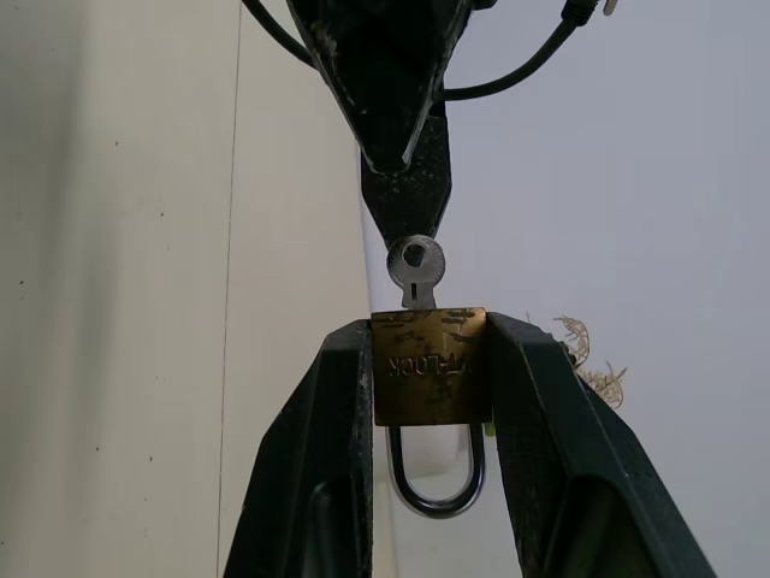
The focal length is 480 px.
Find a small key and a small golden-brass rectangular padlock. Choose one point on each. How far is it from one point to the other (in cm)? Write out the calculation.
Small key: at (415, 258), depth ≈ 11.0 cm
Small golden-brass rectangular padlock: at (428, 355), depth ≈ 9.7 cm
Offset in the image plane ≈ 2.1 cm
Depth offset = 11.0 - 9.7 = 1.3 cm
Total distance = sqrt(offset in the image plane^2 + depth offset^2) = sqrt(2.1^2 + 1.3^2) = 2.5 cm
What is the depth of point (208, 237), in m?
0.32
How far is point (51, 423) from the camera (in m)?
0.19
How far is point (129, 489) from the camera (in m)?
0.22
